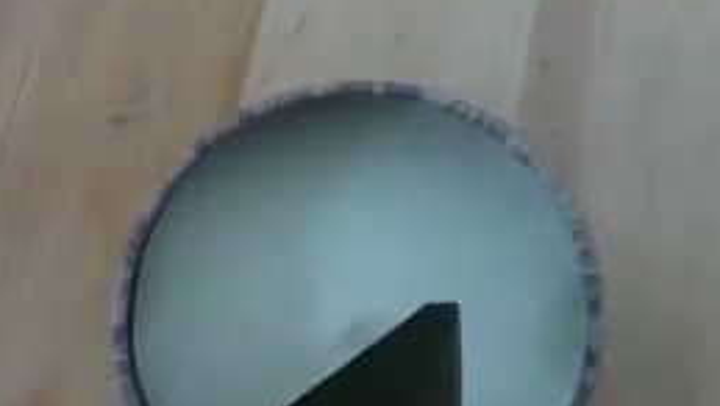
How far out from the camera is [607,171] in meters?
0.14

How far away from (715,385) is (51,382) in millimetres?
103

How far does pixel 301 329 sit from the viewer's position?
113 millimetres

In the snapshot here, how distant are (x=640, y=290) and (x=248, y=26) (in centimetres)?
7.6

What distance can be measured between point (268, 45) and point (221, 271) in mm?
49

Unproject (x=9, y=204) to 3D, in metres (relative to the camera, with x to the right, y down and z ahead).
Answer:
(-0.053, 0.000, 0.151)

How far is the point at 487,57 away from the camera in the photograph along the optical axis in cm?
14.5

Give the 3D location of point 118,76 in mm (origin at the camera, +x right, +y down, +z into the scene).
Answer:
(-37, -20, 151)

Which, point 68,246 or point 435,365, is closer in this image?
point 435,365

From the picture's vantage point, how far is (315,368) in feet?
0.37

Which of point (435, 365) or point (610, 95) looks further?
point (610, 95)

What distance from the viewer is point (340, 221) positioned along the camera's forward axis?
113 mm

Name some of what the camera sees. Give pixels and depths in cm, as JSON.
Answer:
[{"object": "patterned tin", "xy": [354, 296], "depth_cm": 11.2}]

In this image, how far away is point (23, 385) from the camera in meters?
0.15

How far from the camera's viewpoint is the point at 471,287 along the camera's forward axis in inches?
4.34

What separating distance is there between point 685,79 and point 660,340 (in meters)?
0.04

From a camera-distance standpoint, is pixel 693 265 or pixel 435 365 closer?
pixel 435 365

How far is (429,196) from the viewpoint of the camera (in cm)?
11.0
